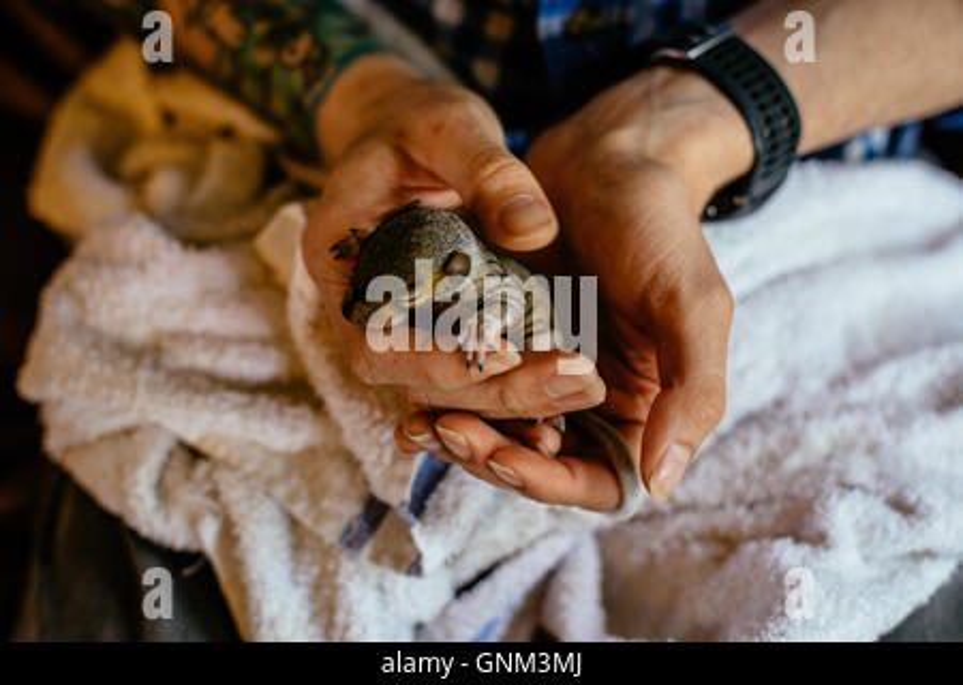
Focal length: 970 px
> Straight-line distance, the wristwatch near x=747, y=101 to the baby squirrel near x=448, y=290? Give it in mm. Digits only.
146
> Of the two, the wristwatch near x=747, y=101 and the baby squirrel near x=448, y=290, which one is farther back?
wristwatch
> Measure pixel x=210, y=300 to pixel x=803, y=290, straight line. Give it in mm. Digits only.
233
